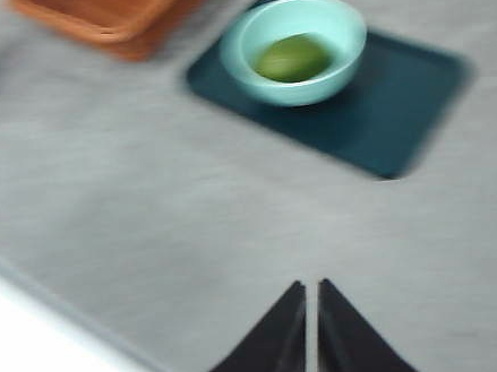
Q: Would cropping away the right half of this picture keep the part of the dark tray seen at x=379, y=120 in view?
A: no
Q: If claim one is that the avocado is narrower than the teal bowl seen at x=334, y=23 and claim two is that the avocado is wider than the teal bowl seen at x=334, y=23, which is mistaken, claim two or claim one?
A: claim two
